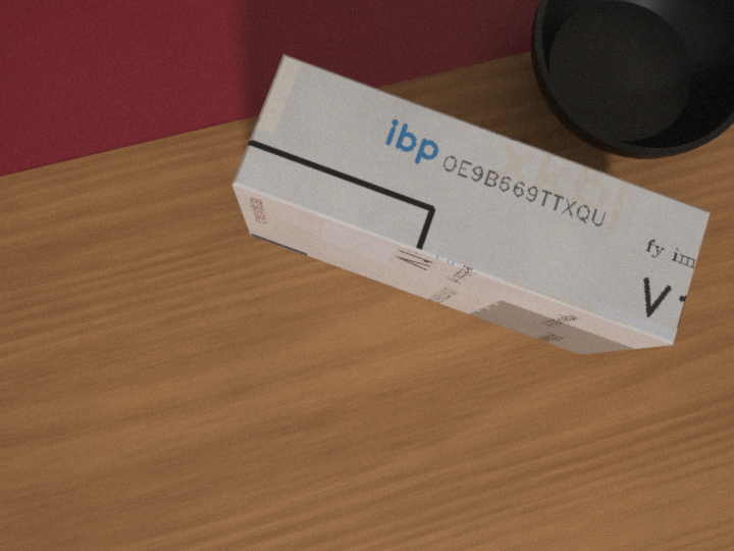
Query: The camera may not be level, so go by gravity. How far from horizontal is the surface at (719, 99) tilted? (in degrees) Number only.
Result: 65
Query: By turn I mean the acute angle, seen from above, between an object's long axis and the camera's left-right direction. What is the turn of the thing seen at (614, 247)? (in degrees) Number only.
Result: 19
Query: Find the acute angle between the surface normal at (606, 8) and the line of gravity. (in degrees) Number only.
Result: 0
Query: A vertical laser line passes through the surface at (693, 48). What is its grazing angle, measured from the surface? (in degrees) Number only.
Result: 42
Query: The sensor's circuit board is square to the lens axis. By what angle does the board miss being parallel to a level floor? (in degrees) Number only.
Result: 9
